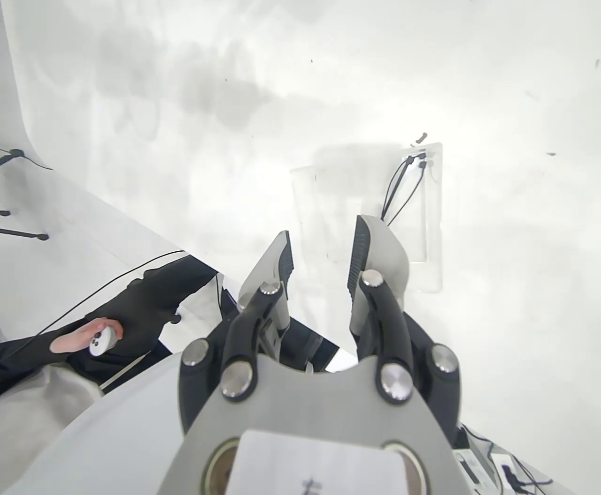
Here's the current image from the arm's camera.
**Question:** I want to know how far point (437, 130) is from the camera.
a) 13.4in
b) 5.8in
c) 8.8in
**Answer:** b

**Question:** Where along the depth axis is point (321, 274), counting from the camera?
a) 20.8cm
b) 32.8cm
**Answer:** a

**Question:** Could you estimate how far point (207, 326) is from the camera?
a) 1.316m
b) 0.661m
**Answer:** a

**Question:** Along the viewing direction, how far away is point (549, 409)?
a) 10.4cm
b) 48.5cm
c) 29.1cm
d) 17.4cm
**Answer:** d

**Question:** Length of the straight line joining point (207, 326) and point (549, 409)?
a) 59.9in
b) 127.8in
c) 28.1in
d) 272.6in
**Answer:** a

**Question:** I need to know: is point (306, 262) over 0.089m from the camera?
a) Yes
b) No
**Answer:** a

